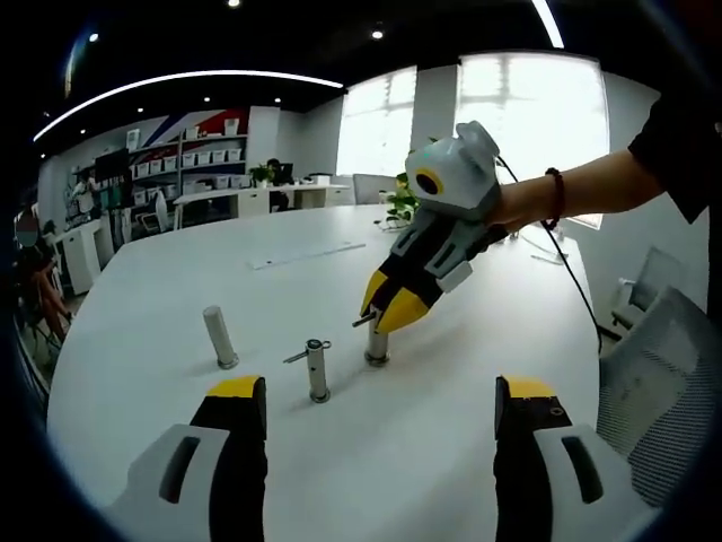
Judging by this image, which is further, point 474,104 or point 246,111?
point 246,111

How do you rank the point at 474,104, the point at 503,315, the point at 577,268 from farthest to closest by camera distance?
the point at 474,104 → the point at 577,268 → the point at 503,315

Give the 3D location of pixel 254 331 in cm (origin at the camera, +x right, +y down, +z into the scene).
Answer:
(-14.8, 6.9, 25.9)

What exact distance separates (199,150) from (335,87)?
311.2cm

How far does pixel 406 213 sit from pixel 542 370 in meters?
0.64

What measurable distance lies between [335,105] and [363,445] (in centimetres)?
536.5

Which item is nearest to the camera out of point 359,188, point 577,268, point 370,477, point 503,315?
point 370,477

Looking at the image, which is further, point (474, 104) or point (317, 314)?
point (474, 104)

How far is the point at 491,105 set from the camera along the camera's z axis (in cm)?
195.6

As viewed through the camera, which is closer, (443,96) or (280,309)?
(280,309)

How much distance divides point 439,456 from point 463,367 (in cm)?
11.3

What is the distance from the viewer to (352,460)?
0.442 feet

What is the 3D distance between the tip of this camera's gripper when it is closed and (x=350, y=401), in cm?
9.3

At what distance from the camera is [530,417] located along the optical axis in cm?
6.4

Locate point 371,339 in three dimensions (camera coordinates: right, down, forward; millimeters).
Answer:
(-3, 62, 224)

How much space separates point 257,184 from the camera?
294.5cm

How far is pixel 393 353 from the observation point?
0.25 metres

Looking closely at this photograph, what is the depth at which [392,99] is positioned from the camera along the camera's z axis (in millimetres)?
3028

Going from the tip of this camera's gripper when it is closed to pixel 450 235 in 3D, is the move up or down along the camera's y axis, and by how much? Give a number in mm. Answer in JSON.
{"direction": "up", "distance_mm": 94}

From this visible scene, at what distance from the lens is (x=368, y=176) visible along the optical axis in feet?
5.80

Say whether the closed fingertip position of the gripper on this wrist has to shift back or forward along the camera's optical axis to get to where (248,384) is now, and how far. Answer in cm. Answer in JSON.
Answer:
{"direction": "back", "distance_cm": 2.8}

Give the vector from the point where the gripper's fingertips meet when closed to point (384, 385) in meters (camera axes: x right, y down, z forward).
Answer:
(0.005, 0.046, 0.094)

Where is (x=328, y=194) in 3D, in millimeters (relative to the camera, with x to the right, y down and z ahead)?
(-681, -1168, 3323)

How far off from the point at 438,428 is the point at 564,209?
0.815 ft

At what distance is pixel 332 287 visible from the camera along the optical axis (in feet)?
1.27

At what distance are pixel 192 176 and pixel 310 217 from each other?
15.298 feet

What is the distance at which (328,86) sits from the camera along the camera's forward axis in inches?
146.97
